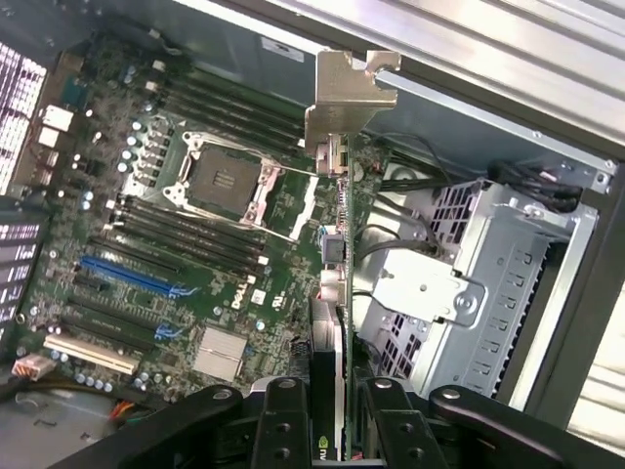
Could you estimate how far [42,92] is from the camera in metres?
0.324

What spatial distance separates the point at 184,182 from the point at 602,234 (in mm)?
332

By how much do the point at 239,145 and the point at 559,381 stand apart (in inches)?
12.38

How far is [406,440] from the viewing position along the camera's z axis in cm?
7.8

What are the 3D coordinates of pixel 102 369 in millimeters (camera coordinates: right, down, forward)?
(-204, 127, 371)

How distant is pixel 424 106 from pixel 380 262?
0.122 m

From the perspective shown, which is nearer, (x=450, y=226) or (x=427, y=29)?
(x=450, y=226)

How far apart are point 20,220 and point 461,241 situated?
14.58 inches

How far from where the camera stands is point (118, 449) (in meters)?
0.076

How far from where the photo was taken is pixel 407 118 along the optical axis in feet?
0.940

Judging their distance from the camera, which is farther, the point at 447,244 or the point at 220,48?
the point at 447,244

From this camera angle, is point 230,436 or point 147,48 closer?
point 230,436

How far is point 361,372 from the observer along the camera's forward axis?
124 millimetres

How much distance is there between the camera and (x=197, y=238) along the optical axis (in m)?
0.368

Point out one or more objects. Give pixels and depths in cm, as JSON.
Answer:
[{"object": "motherboard", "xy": [146, 244], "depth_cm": 36.6}]

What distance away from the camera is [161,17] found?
0.272 m

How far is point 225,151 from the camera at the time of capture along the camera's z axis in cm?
36.7

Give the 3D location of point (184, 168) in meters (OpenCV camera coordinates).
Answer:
(-0.121, -0.067, 0.364)
